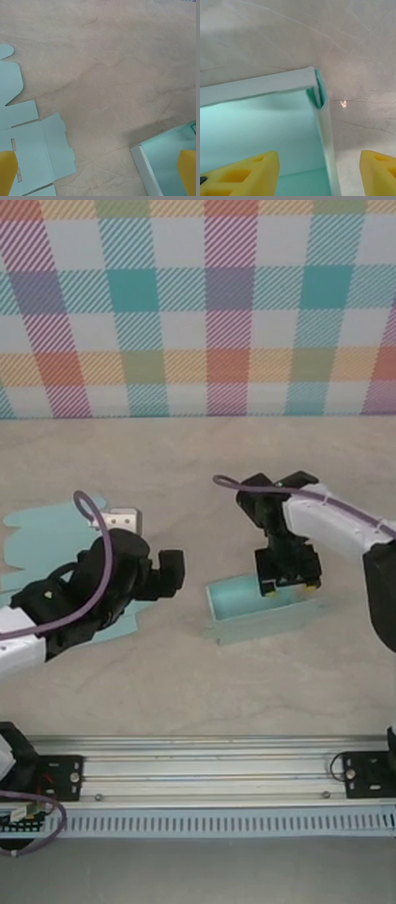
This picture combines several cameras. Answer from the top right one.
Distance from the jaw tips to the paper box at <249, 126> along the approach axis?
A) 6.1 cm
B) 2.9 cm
B) 2.9 cm
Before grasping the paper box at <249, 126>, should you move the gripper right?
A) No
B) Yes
A) No
